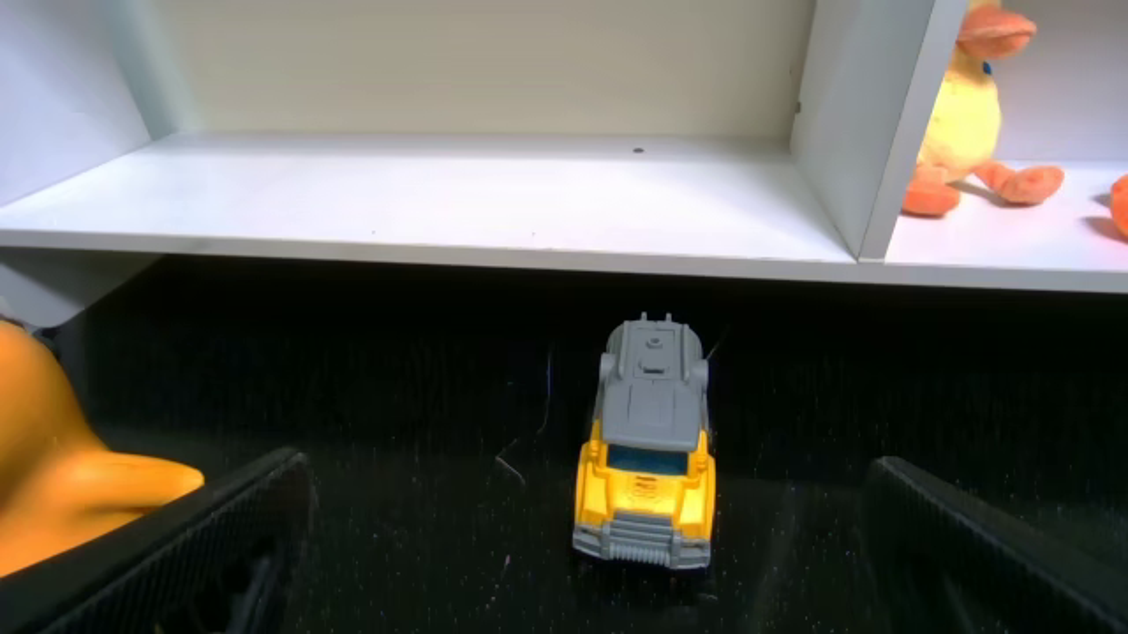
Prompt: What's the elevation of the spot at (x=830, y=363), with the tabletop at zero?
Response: 0.0 cm

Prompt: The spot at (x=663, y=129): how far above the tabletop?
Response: 10.2 cm

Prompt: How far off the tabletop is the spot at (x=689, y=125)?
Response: 10.5 cm

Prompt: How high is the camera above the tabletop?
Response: 23.4 cm

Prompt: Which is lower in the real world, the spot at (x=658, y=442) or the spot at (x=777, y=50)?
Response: The spot at (x=658, y=442)

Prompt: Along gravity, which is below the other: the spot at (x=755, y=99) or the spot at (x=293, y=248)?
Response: The spot at (x=293, y=248)

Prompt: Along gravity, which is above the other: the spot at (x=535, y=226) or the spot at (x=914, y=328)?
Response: The spot at (x=535, y=226)

